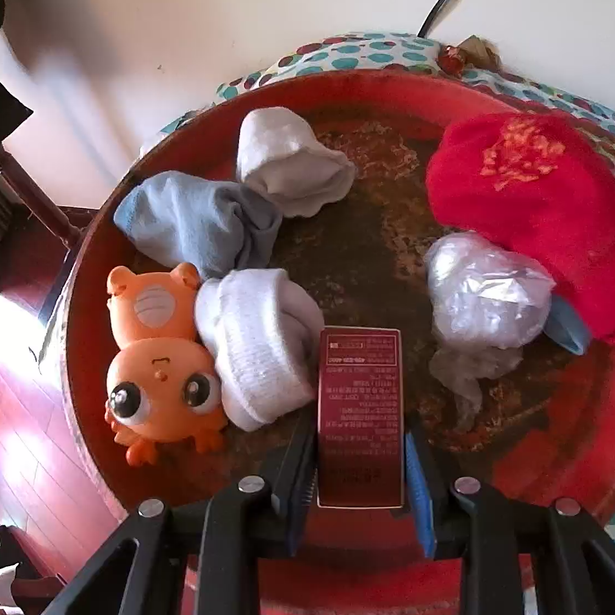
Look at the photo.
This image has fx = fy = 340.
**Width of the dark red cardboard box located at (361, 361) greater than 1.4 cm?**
yes

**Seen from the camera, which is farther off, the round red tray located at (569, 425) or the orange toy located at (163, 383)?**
the round red tray

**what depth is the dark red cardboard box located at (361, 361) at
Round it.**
11 cm

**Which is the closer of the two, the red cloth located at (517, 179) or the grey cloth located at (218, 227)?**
the red cloth

